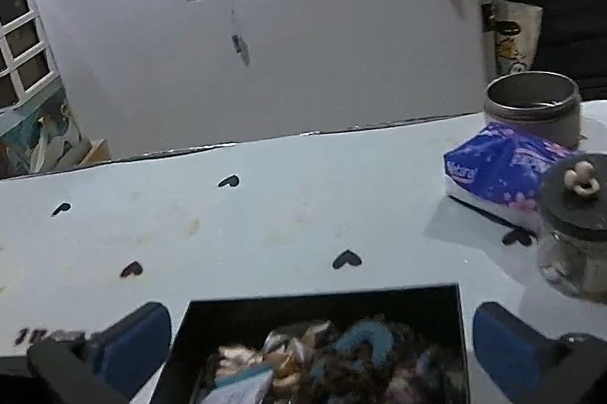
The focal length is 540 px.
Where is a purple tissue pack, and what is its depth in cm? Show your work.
Pixel: (503, 167)
Opposite edges: (484, 213), (520, 130)
Span in the image = sqrt((520 - 484)**2 + (213 - 130)**2) = 90 px
True span ~ 8.7 cm
Depth = focal length * true span / span in the image = 540 * 8.7 / 90 = 52.2 cm
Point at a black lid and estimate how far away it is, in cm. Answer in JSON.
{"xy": [596, 232], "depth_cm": 35.4}
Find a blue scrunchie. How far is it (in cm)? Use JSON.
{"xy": [373, 340], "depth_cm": 33.2}
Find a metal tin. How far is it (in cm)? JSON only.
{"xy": [531, 103], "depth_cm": 57.7}
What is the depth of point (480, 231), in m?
0.491
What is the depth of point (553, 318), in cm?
38.4
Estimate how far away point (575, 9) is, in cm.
119.9
